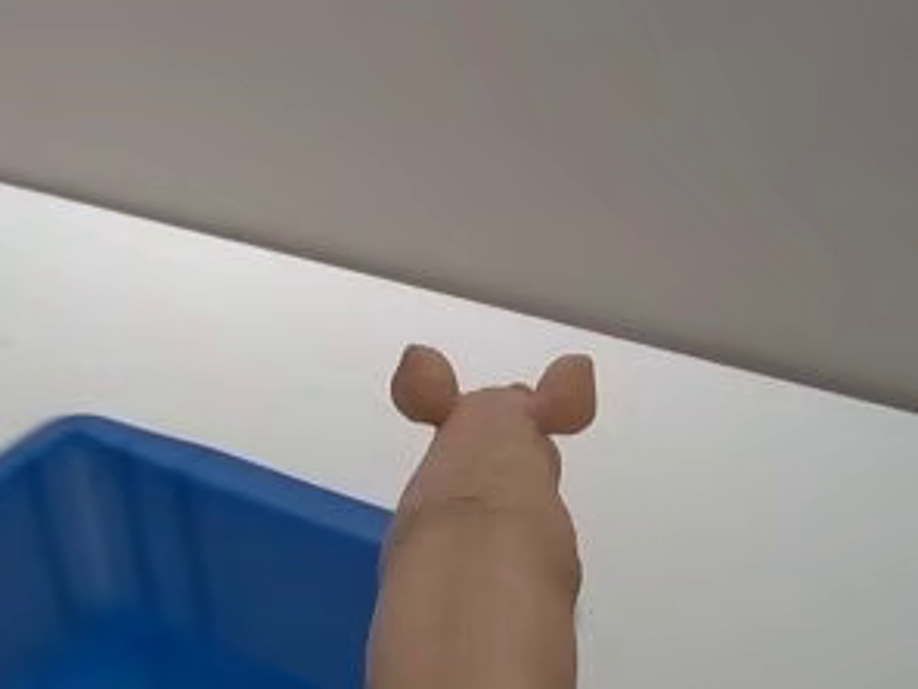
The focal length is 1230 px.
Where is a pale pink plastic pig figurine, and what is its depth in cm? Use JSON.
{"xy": [469, 594], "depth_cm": 16.2}
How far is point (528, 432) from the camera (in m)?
0.181
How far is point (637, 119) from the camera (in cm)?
50.4
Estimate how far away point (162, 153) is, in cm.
63.6
